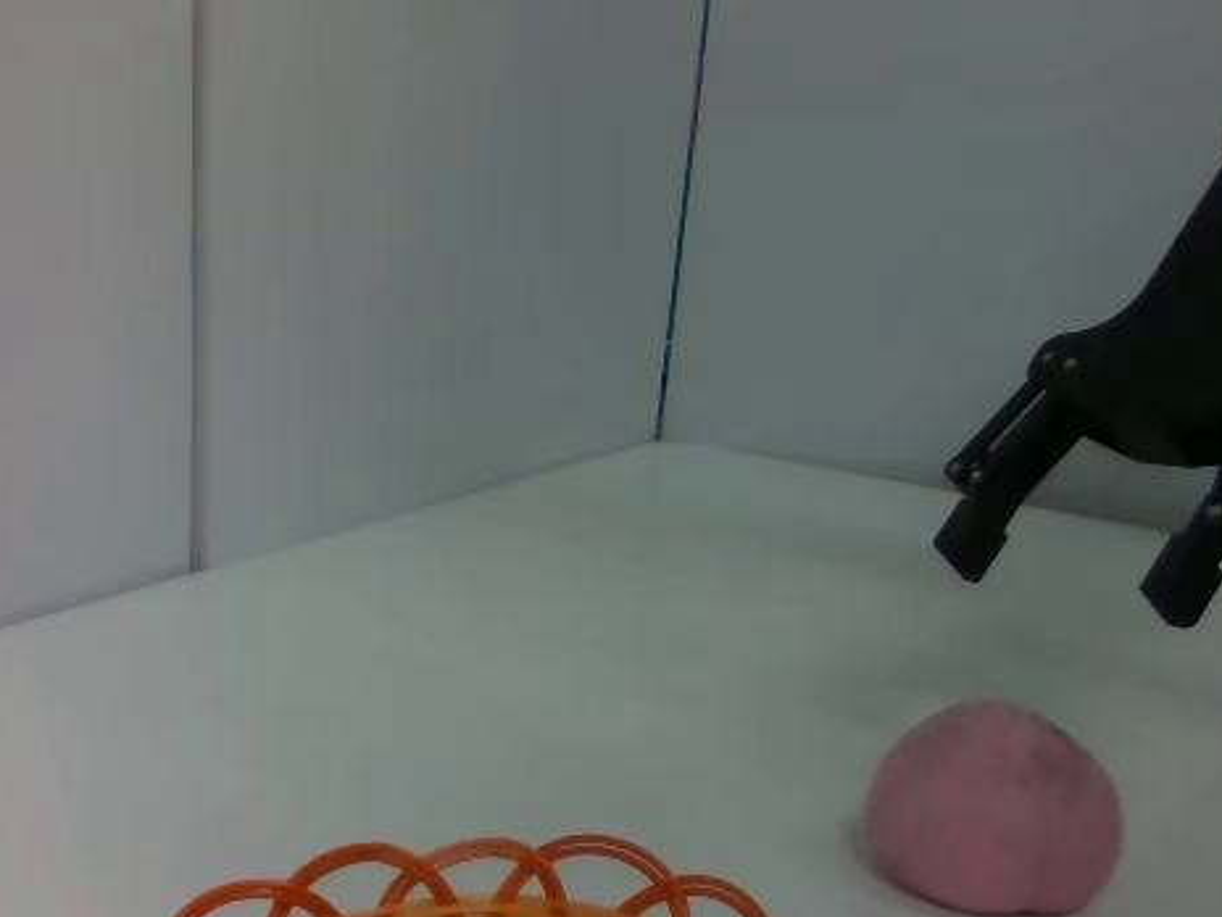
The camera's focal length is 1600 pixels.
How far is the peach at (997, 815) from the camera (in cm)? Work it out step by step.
Physical size: about 5.5 cm
Endpoints: (951, 909), (1045, 721)
Size in pixels = sqrt((1045 - 951)^2 + (909 - 721)^2) = 210 px
Depth = focal length * physical size / size in pixels = 1600 * 5.5 / 210 = 41.9 cm
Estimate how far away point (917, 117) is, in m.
0.806
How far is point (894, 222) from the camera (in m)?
0.827
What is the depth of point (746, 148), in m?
0.852
